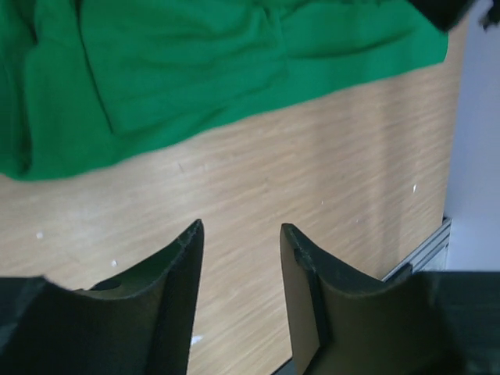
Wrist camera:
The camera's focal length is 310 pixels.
remaining stroke from the jaw tips to the green cloth at column 108, row 81 ... 115 mm
the green cloth at column 108, row 81 L-R distance from jaws ... left: 96 mm
